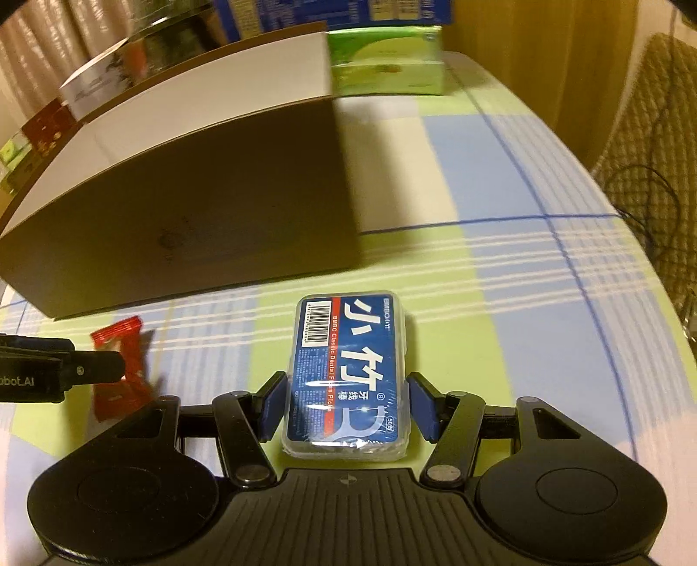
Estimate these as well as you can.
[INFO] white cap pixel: not found
[INFO] the green package at (x=388, y=61) depth (from camera) (centimetres): 30.8
[INFO] the surface at (x=343, y=99) / the blue label at (x=349, y=375) distance (centimetres): 36.8
[INFO] the surface at (x=161, y=326) depth estimate (centimetres): 21.6
[INFO] far object the surface at (x=275, y=307) vs the brown box at (x=196, y=200): surface at (x=275, y=307)
